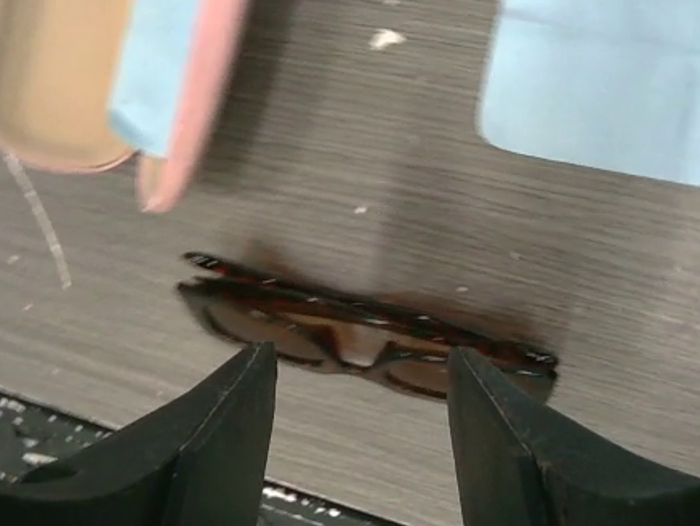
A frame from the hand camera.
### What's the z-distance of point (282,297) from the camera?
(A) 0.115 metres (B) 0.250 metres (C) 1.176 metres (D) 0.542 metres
B

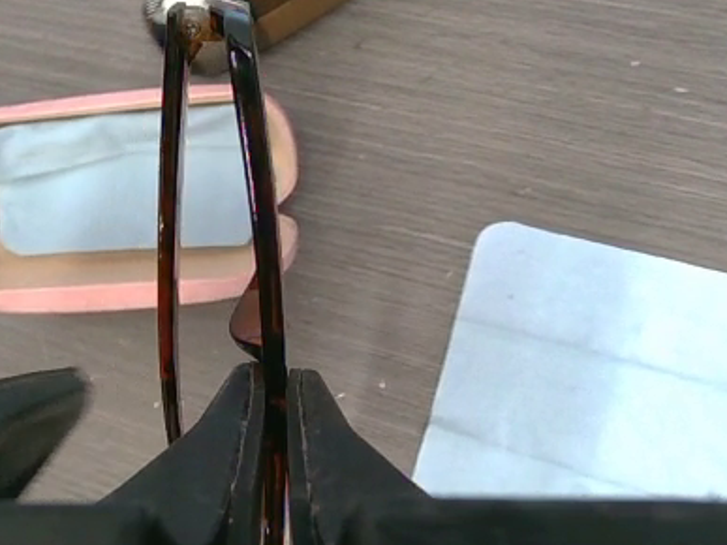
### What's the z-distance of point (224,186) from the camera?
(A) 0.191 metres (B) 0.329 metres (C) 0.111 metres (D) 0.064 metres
B

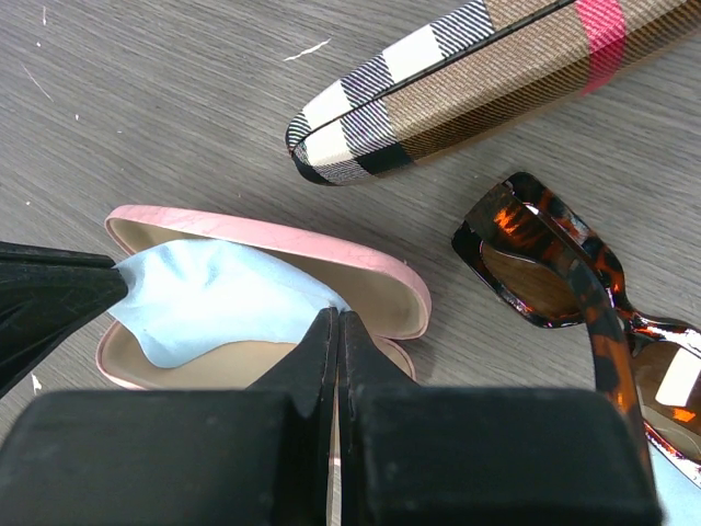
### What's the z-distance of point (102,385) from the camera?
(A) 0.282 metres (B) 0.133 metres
A

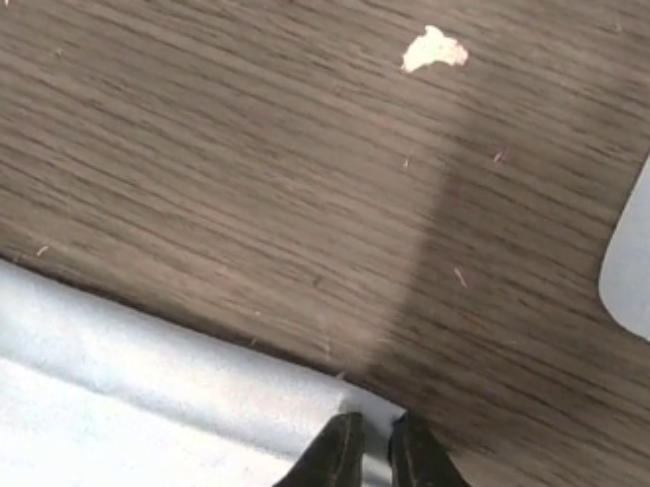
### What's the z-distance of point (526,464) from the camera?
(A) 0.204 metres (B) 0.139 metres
B

